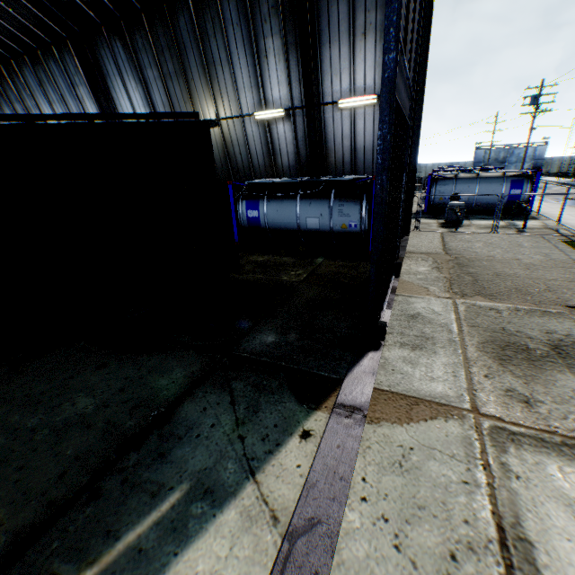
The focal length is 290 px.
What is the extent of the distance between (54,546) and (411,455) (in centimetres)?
404

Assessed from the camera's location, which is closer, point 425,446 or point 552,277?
point 425,446

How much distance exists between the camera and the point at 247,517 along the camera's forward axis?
309cm

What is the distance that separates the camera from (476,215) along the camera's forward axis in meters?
21.5

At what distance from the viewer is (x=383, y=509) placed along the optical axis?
309cm

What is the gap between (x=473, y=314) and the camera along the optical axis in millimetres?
6867

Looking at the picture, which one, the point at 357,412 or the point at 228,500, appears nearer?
the point at 228,500

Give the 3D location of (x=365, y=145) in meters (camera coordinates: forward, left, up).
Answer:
(13.48, -3.64, 6.68)

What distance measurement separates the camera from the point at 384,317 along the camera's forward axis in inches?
269

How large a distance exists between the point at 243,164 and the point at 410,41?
1183 cm

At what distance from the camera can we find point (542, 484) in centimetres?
324

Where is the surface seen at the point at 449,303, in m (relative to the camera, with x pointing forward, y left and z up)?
(7.45, -4.20, -0.41)

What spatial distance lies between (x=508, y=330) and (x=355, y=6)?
12.7 metres

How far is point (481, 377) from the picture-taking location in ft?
15.9

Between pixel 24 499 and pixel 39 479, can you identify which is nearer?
pixel 24 499

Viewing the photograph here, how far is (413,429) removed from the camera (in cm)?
400

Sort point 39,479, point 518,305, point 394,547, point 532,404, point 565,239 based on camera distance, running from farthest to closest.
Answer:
point 565,239, point 518,305, point 532,404, point 39,479, point 394,547

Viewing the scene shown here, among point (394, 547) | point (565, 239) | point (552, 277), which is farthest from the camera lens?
point (565, 239)

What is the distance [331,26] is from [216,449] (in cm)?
1502

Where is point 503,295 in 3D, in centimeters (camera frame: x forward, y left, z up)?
(772, -580, -21)

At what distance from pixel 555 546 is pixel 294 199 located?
468 inches

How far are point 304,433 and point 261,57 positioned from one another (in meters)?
15.5

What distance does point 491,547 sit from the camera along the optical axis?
2.74 meters
